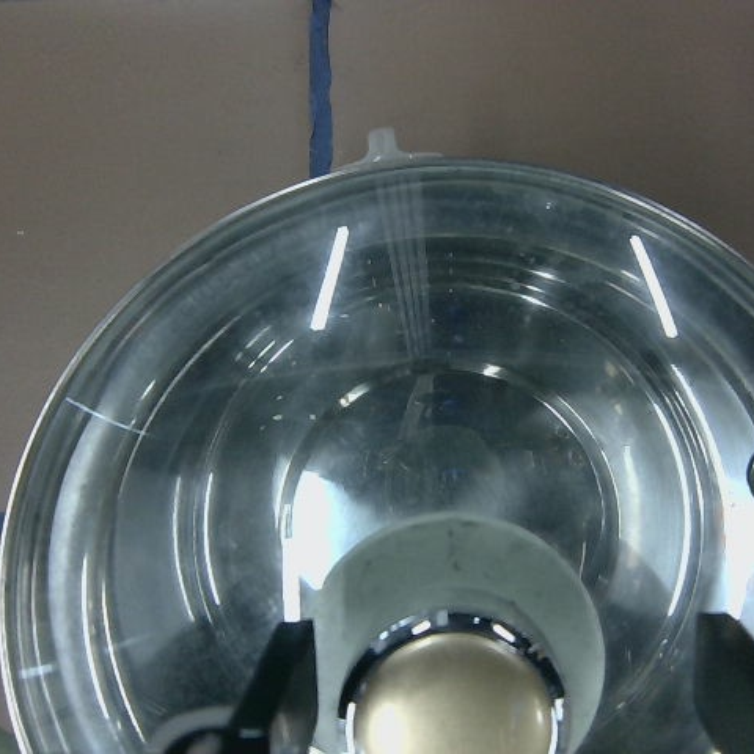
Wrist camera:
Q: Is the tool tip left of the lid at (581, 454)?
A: yes
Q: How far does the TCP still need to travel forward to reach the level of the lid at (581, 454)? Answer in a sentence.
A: The lid at (581, 454) lies ahead of the gripper tips, along the gripper axis, by 129 mm.
